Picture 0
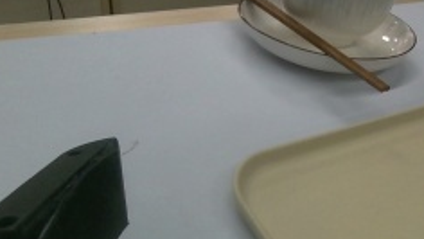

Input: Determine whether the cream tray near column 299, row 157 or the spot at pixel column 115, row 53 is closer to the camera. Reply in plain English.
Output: The cream tray near column 299, row 157 is the nearer one.
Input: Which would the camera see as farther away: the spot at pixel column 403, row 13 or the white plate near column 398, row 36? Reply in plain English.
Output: The spot at pixel column 403, row 13.
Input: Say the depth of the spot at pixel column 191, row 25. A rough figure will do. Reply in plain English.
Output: Around 17 inches.
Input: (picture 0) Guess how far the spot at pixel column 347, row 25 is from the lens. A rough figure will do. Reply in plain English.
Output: That's 14 inches.
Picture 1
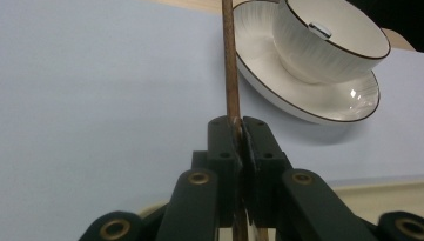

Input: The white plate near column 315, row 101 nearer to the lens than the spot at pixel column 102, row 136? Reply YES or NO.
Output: NO
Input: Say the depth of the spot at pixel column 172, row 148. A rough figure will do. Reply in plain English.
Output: 7 inches, roughly.
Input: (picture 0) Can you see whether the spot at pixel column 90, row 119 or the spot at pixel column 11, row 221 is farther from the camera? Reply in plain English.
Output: That's the spot at pixel column 90, row 119.
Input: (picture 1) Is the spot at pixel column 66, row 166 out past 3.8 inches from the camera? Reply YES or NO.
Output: YES
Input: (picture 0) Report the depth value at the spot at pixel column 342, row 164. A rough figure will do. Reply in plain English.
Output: About 10 inches from the camera.
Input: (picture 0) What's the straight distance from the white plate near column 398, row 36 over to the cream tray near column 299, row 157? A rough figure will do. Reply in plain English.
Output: Around 9 inches.
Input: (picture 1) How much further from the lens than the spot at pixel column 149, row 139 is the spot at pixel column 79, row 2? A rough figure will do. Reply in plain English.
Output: Estimated 2 inches.
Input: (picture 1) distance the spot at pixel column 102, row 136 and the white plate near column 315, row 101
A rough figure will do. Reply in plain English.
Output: About 8 inches.
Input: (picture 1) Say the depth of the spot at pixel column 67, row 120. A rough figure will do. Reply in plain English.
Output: 7 inches.
